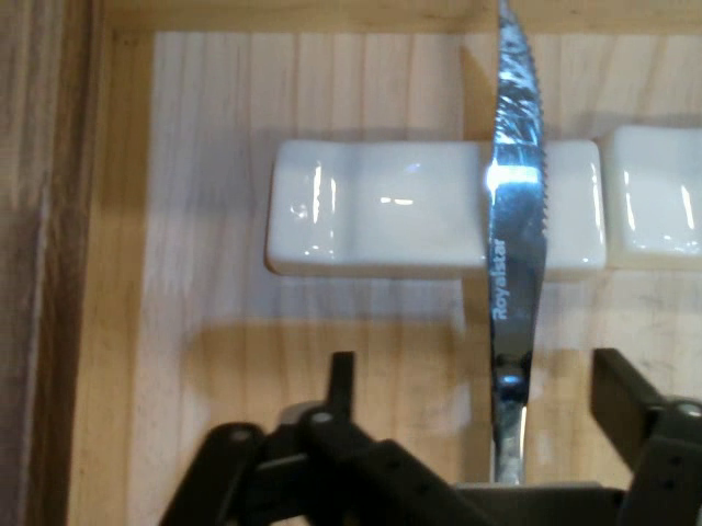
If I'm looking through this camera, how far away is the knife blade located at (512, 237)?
The z-distance from the camera to the knife blade located at (512, 237) is 207 mm.
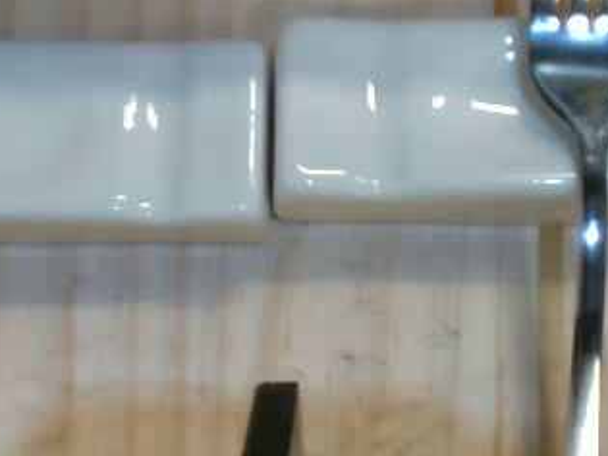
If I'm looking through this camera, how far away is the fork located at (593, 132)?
The z-distance from the camera to the fork located at (593, 132) is 245 mm.
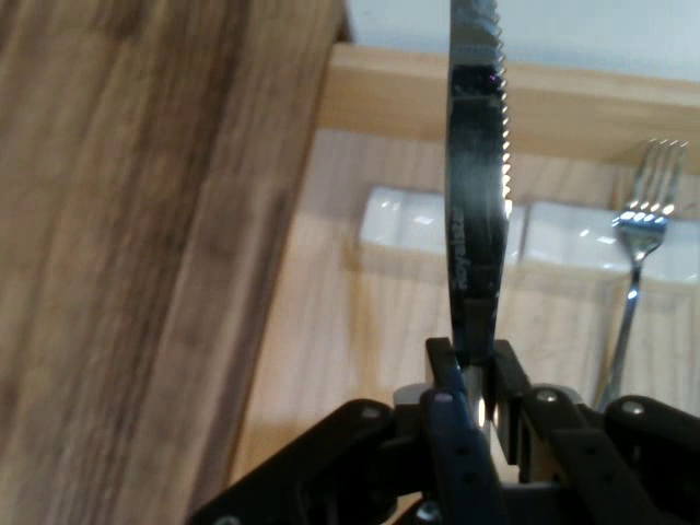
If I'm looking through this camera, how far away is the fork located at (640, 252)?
The z-distance from the camera to the fork located at (640, 252) is 408 mm.
